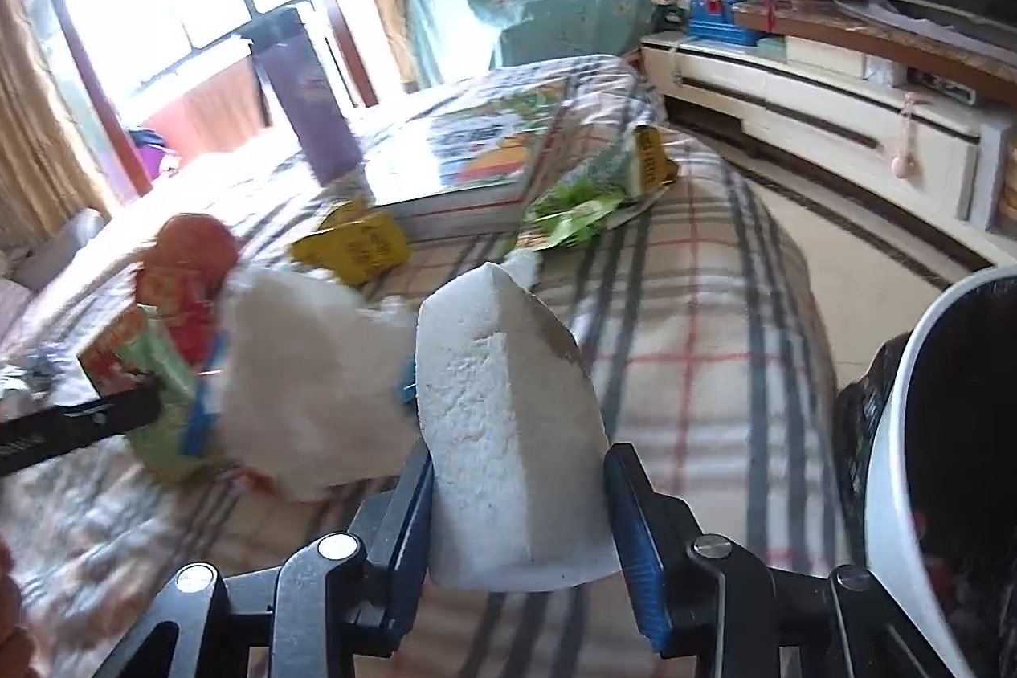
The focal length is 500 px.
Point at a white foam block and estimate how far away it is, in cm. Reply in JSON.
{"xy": [511, 425], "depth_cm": 10.2}
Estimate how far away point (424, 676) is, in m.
0.120
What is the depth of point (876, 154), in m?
0.824
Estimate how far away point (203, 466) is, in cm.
20.7
